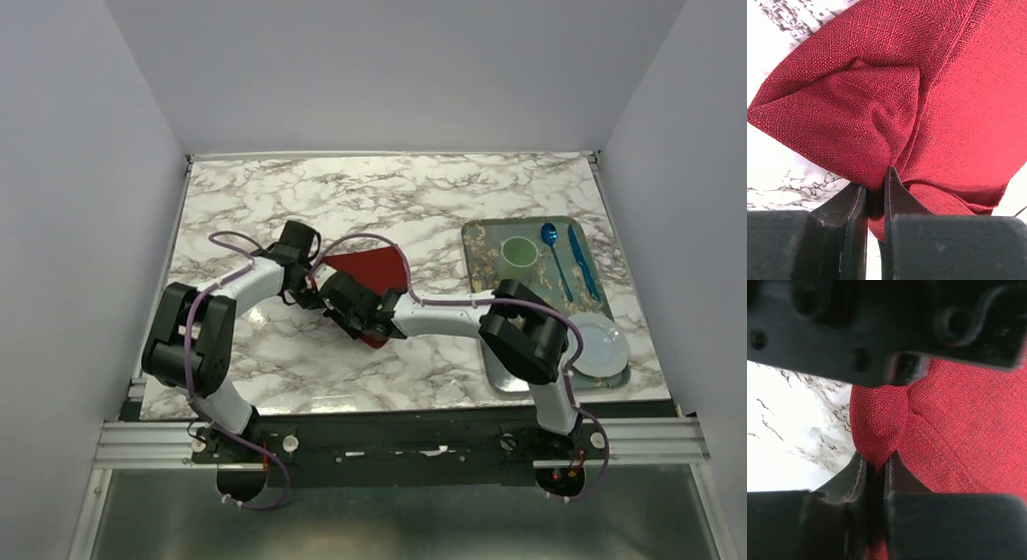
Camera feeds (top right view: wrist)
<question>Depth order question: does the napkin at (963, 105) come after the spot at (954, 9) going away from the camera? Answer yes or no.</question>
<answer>yes</answer>
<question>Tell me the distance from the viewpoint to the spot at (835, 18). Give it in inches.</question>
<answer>Looks like 3.7 in.</answer>
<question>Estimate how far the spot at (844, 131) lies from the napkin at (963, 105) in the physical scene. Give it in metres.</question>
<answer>I get 0.091 m.</answer>
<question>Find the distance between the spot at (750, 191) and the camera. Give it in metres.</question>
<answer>I'd say 0.138 m.</answer>
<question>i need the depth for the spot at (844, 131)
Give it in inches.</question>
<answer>4.4 in from the camera.</answer>
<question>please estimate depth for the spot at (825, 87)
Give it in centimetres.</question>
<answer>It's 10.6 cm away.</answer>
